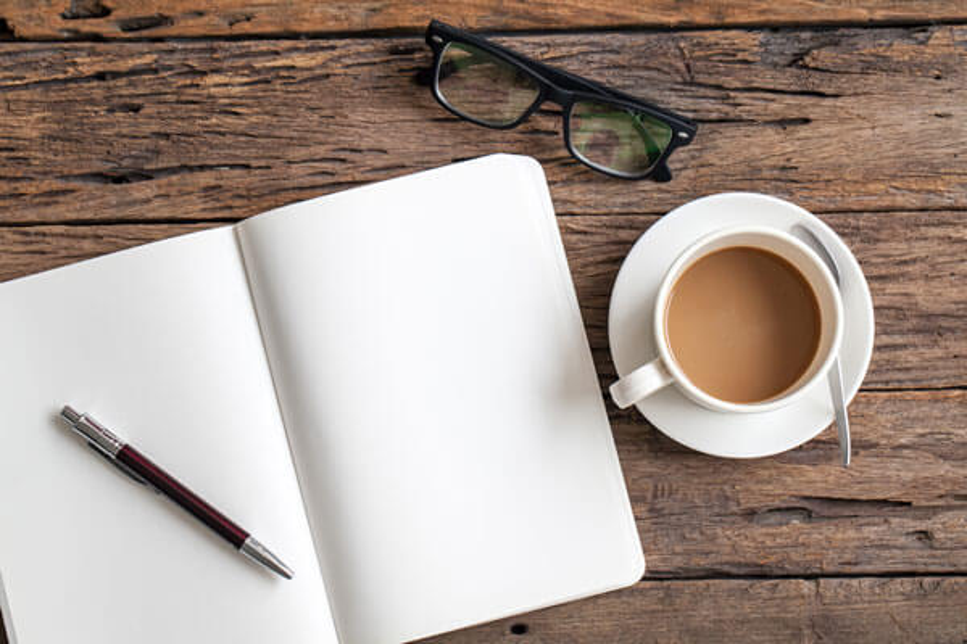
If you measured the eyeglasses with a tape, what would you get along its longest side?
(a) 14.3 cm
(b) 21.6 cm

(a)

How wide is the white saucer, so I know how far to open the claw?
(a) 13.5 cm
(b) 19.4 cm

(a)

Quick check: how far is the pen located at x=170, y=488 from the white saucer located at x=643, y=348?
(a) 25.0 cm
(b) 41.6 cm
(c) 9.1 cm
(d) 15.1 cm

(a)

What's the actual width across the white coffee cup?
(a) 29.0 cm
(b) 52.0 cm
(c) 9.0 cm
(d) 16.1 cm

(c)

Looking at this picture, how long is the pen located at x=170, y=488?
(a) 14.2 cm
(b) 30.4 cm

(a)

